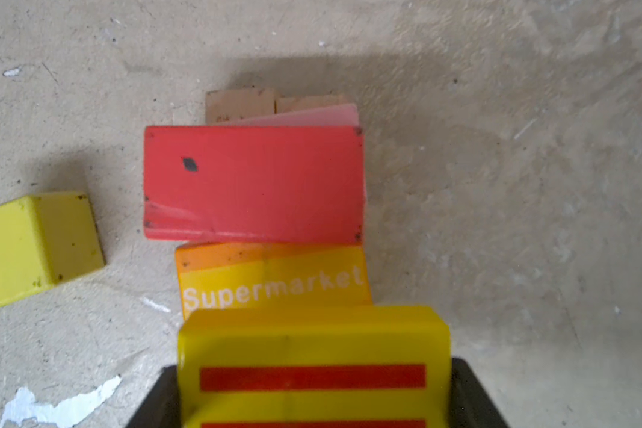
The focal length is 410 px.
(1) Someone named the side of the red block at (234,182) that the yellow-green cube at (29,245) is on and got it right. Which side did they name, left or right?
Solution: Left
(2) As the camera sees it, on which side, left or right, is the red block at (234,182) free to be touched without a sideways swipe also catching the yellow-green cube at (29,245)?
Solution: Right
